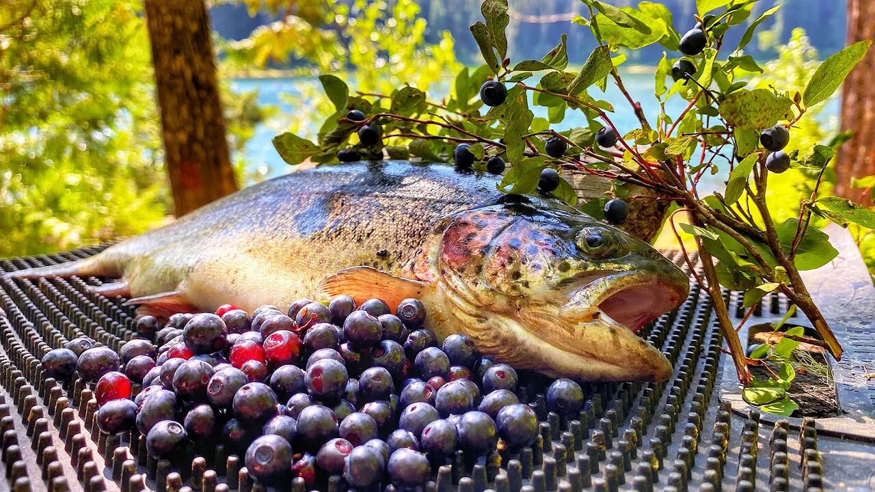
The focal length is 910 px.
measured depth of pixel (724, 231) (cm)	27.9
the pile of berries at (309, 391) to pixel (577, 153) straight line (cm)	11.4
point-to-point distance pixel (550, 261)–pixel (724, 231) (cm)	5.6
